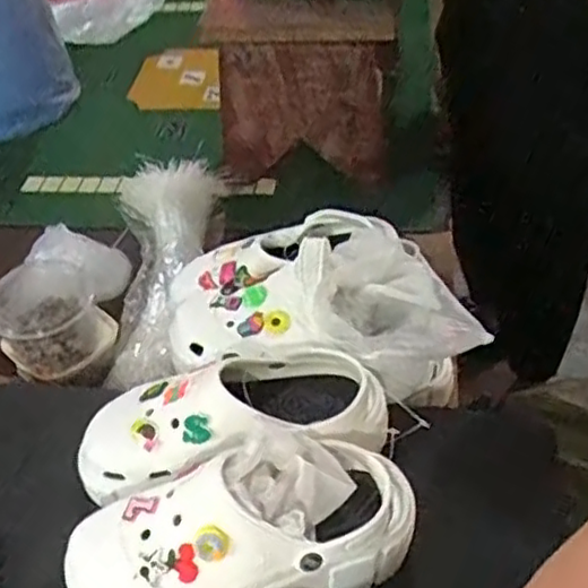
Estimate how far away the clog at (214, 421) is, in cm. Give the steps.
Endpoints: (77, 453), (385, 392)
Actual span ≈ 26.0 cm
Span in pixels = √((385 − 77)² + (453 − 392)²) = 314 px
Focal length ≈ 760 px
Depth = focal length × actual span / span in pixels = 760 × 26.0 / 314 = 62.9 cm
